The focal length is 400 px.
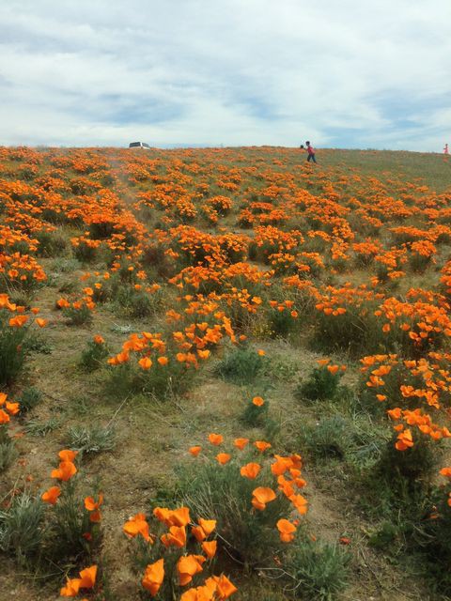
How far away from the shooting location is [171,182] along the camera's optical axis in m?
14.7

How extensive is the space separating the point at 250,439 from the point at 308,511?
74 cm

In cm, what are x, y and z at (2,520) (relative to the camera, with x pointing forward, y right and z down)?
(236, -133, 131)

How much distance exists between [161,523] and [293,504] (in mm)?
764

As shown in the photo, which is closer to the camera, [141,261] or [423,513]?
[423,513]

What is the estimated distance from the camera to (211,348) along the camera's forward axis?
15.7 feet

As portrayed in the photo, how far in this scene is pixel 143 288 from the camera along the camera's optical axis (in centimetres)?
620

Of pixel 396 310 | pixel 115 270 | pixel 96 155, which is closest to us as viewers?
pixel 396 310

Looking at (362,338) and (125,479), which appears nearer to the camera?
(125,479)

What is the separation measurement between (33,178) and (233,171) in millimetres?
8701

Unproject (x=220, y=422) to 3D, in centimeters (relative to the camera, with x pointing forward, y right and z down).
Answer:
(354, -5, 109)

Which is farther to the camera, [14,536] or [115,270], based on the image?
[115,270]

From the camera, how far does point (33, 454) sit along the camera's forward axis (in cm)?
299

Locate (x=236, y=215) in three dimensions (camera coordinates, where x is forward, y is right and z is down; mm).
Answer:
(12820, 349, -2747)

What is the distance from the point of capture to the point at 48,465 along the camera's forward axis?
2896 mm

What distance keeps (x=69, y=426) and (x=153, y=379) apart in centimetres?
82

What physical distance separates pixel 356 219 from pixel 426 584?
36.8 ft

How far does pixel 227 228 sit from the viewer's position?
1132cm

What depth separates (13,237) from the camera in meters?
6.20

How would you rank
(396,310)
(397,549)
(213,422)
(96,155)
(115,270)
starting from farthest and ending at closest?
(96,155), (115,270), (396,310), (213,422), (397,549)

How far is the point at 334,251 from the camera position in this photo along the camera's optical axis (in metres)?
8.57

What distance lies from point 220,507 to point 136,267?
17.3 feet

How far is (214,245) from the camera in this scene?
26.3ft
